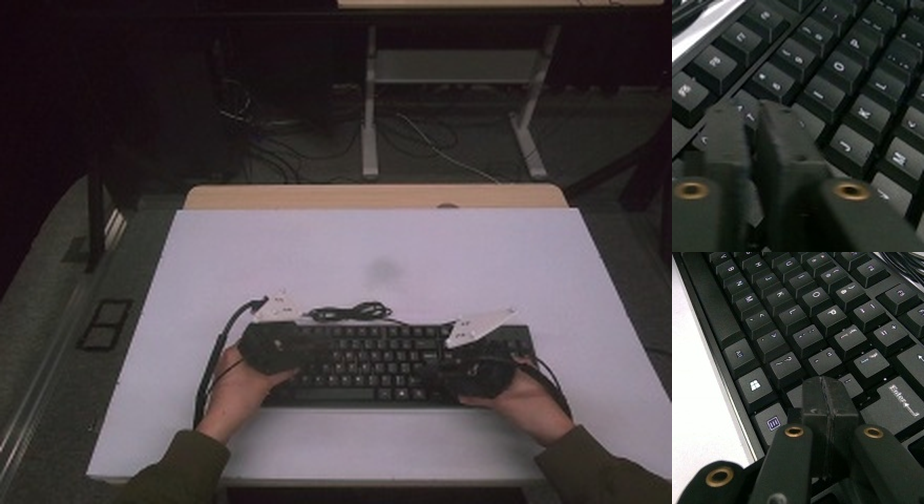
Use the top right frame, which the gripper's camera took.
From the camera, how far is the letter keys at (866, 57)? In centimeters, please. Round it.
about 17 cm

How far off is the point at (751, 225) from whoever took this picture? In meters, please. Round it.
about 0.10 m

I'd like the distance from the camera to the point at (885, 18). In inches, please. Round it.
about 8 in

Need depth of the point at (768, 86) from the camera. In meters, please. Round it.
about 0.15 m

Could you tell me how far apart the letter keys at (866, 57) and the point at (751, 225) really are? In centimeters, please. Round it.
about 10 cm

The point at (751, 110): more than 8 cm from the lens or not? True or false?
true

